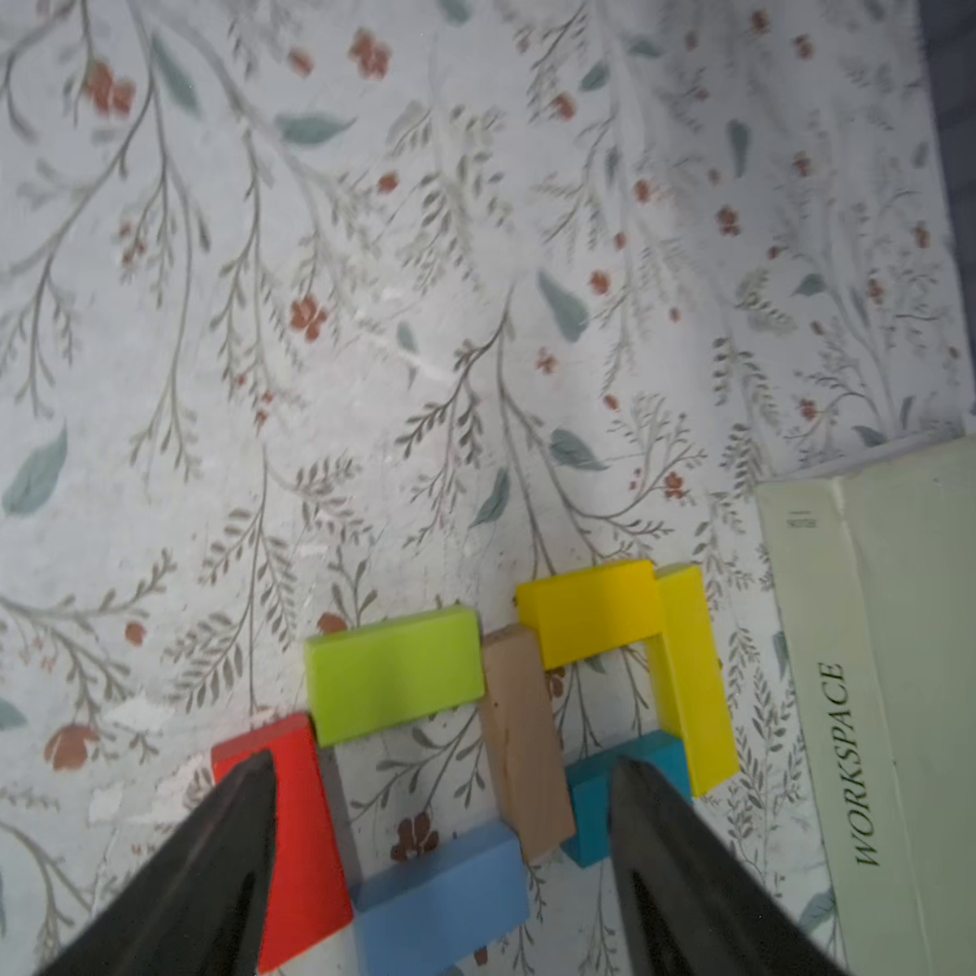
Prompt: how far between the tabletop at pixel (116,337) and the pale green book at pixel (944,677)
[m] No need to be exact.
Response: The distance from the tabletop to the pale green book is 0.40 meters.

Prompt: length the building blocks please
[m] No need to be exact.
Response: From one end to the other, the building blocks are roughly 0.08 meters.

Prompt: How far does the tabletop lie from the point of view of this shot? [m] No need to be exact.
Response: Relative to the camera, the tabletop sits at a depth of 0.17 meters.

